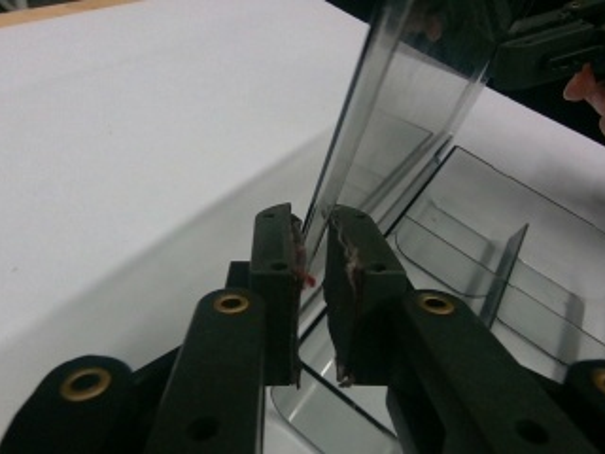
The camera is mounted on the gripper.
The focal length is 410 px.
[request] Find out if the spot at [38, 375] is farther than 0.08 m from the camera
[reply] yes
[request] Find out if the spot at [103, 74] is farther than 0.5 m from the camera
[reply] no
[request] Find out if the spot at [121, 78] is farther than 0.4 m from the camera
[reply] no
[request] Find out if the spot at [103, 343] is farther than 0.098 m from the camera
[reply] yes
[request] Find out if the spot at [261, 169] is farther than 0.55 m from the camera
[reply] no
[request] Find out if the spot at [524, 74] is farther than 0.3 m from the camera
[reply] no
